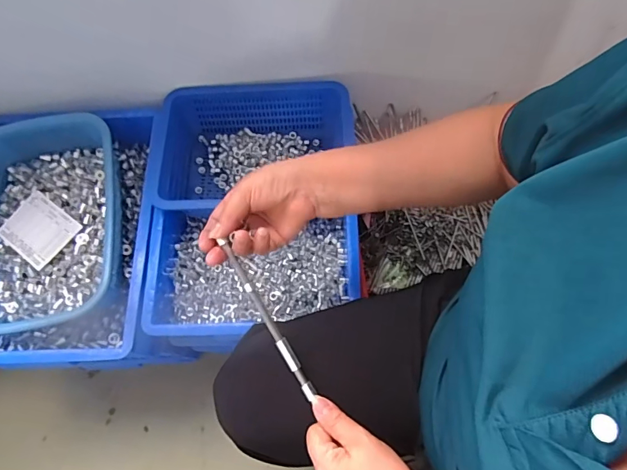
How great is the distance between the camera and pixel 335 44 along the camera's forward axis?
2.270ft

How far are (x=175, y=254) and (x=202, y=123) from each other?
0.251m

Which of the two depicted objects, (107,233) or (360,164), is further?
(107,233)

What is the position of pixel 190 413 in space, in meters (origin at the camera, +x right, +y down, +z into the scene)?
(-0.244, 0.356, 0.850)

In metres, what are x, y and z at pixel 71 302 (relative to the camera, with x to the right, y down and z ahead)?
(-0.362, 0.101, 0.638)

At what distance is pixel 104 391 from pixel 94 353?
0.329 m

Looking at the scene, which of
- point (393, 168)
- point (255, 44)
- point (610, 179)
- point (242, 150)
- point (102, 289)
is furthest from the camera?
point (242, 150)

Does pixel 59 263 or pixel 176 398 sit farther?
pixel 176 398

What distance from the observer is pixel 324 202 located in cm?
42.8

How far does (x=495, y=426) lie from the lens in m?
0.234

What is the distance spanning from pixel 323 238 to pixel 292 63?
30.6 cm

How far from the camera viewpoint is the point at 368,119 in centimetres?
84.8

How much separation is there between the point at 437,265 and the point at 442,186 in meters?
0.395

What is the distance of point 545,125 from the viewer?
0.248 meters

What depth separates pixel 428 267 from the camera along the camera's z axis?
0.784 meters

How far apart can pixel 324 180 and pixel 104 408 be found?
0.721 meters

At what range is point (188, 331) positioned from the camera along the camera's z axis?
0.587 metres

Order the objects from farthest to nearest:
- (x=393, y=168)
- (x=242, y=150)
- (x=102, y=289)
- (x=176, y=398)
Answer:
(x=176, y=398)
(x=242, y=150)
(x=102, y=289)
(x=393, y=168)

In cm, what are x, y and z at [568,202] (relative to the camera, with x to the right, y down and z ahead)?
(12.9, -1.6, 21.6)

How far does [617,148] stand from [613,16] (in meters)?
0.627

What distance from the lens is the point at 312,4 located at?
0.617 m

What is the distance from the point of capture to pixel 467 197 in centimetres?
42.0

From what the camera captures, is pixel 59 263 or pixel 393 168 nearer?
pixel 393 168
